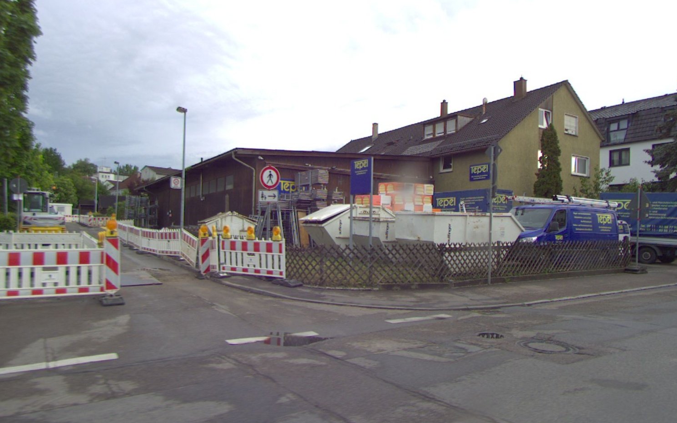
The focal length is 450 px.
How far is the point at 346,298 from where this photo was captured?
9.51m

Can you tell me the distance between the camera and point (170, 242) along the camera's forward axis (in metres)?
16.8

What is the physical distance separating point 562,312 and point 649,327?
4.47ft

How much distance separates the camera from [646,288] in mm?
11137

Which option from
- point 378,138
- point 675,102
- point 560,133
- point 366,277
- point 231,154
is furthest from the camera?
point 378,138

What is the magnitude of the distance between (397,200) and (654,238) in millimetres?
11041

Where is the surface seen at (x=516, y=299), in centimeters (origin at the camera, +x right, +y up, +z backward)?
(387, -186, -1002)

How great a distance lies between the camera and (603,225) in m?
17.7

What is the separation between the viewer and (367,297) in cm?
986

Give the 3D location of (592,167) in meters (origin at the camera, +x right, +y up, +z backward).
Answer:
(18.43, 3.06, -33.94)

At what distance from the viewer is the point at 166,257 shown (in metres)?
16.4

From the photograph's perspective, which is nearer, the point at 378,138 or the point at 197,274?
the point at 197,274

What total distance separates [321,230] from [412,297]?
7.57 m

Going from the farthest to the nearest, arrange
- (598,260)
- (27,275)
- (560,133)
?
(560,133) > (598,260) > (27,275)

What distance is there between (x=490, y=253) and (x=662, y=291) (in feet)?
14.5

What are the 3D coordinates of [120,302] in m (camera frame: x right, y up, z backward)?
(-4.29, -1.73, -8.50)

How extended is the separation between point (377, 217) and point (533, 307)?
6512 millimetres

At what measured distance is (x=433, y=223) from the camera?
513 inches

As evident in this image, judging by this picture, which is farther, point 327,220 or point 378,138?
point 378,138

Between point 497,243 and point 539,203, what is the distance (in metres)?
4.07

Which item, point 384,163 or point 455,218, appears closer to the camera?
point 455,218

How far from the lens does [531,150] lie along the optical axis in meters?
29.7

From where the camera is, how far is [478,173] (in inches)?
1120
